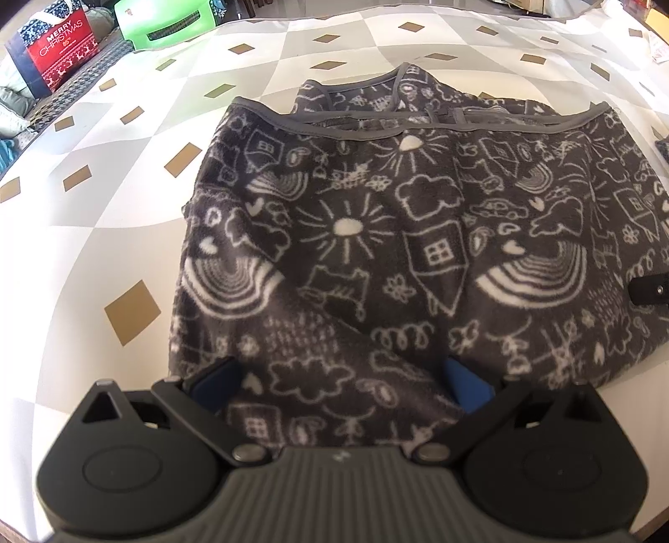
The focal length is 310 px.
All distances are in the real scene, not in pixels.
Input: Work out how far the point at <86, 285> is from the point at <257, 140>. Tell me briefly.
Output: Straight line: 19.8 centimetres.
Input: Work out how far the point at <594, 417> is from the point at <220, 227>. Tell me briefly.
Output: Straight line: 18.9 centimetres.
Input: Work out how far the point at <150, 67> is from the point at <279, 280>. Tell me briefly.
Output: Straight line: 73.0 centimetres.
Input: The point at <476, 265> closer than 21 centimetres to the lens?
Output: Yes.
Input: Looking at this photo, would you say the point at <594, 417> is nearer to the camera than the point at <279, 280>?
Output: Yes.
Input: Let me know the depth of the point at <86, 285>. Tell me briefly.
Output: 21.0 centimetres from the camera.
